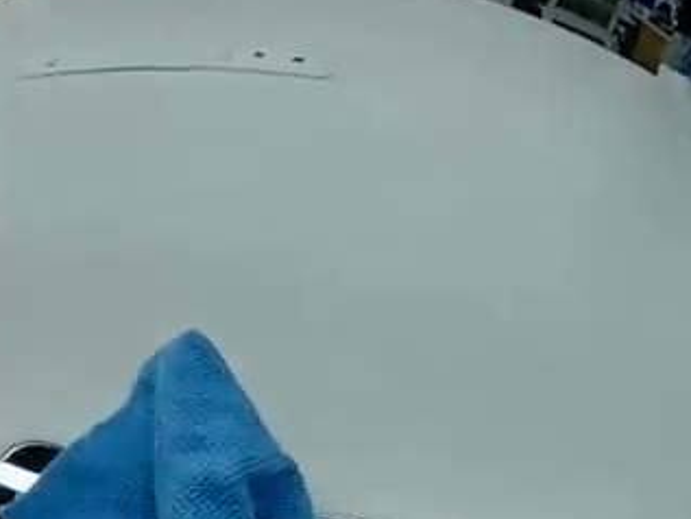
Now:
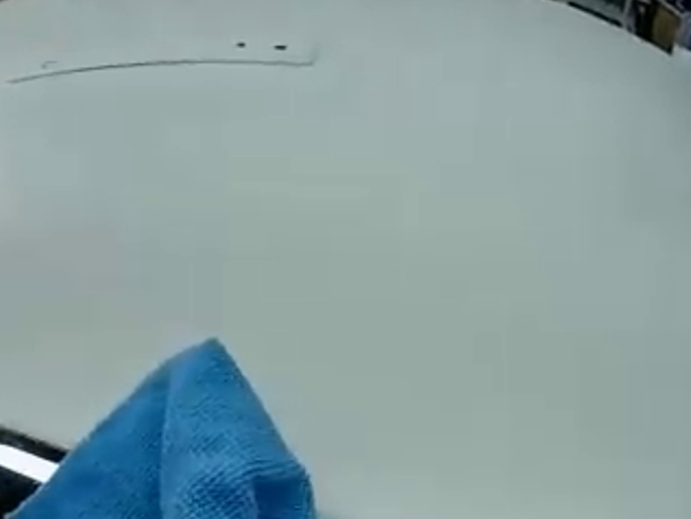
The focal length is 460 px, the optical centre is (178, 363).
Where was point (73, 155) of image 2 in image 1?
[83, 161]
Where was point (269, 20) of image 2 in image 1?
[265, 30]
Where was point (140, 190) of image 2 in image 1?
[159, 199]
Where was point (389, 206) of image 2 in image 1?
[404, 222]
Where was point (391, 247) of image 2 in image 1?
[410, 263]
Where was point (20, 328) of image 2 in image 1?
[44, 338]
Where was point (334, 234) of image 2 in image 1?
[357, 249]
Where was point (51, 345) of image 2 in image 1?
[80, 356]
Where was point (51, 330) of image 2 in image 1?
[78, 340]
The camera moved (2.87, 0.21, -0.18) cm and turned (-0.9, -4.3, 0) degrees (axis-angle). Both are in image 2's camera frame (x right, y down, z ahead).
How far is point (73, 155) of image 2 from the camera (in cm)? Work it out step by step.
Same point in image 1: (83, 161)
Lens distortion: too large to triangulate
Depth ≈ 27.6 cm
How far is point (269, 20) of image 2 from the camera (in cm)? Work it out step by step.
Same point in image 1: (265, 30)
Lens distortion: too large to triangulate
Depth ≈ 36.8 cm
